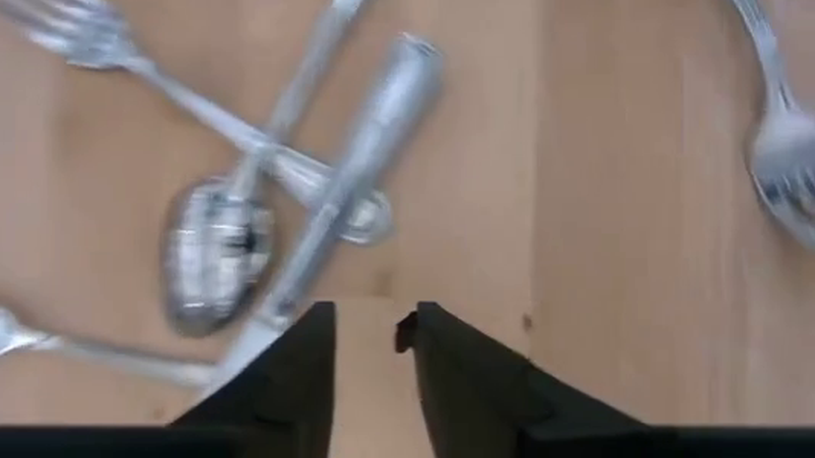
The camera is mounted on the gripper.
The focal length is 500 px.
The distance between the lens and the knife at (356,173) is 178 mm.
In the wrist camera view, aligning the jaws with the knife at (356,173) takes a move of 3 mm left and 17 mm up.
